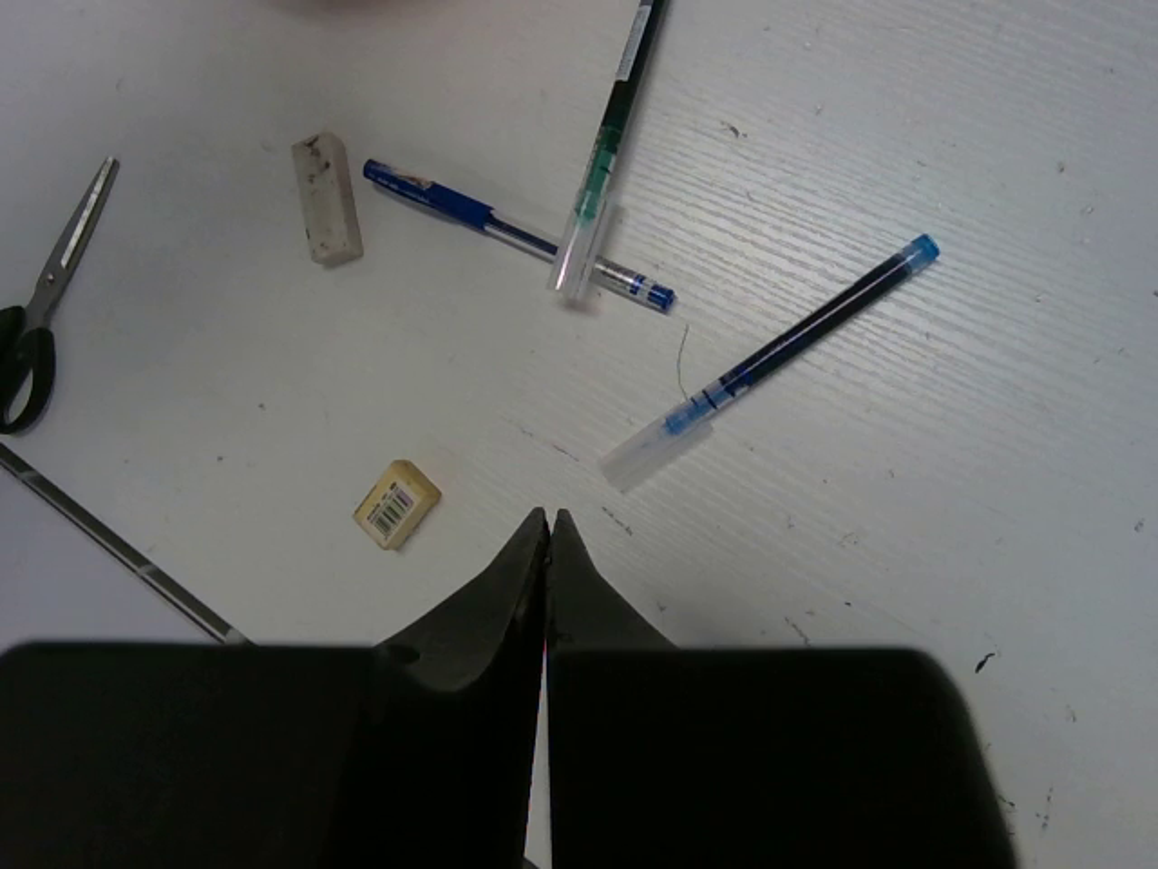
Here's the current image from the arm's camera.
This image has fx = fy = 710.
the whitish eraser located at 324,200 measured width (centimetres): 2.3
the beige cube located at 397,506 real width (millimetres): 34
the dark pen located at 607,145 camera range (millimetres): 266
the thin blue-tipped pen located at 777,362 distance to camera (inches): 10.1
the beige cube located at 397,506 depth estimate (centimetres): 29.5
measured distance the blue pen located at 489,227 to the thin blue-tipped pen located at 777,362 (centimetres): 12.9
